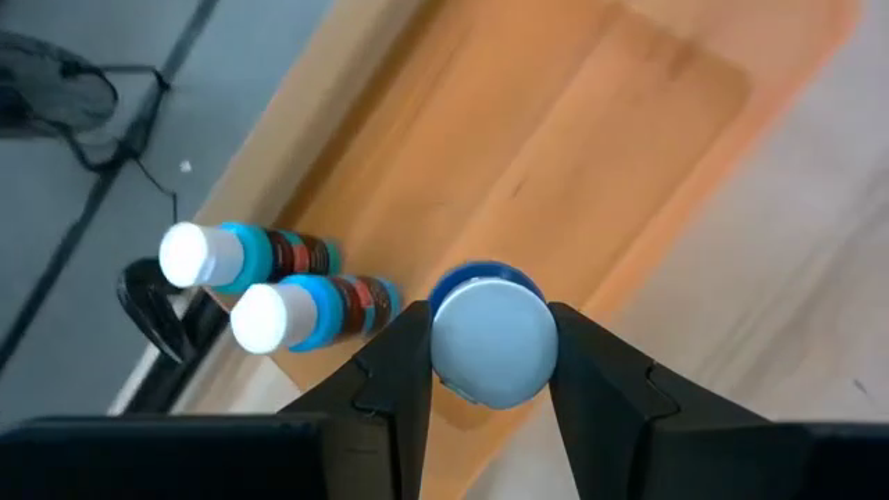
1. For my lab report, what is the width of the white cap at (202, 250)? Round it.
About 2 centimetres
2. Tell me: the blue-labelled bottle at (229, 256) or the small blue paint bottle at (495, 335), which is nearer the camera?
The small blue paint bottle
